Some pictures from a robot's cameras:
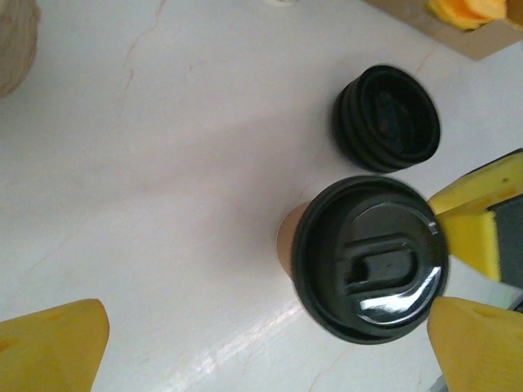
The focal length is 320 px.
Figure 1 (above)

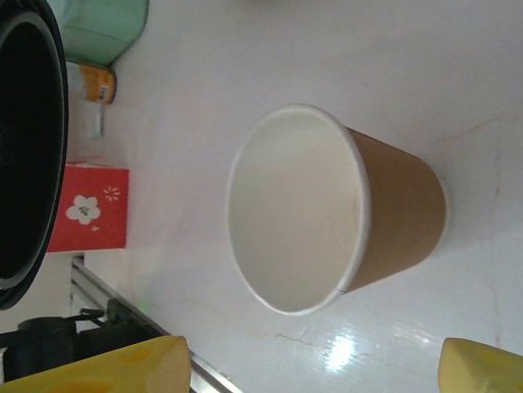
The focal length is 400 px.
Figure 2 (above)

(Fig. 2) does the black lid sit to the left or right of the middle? Left.
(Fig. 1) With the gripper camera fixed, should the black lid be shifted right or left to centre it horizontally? Left.
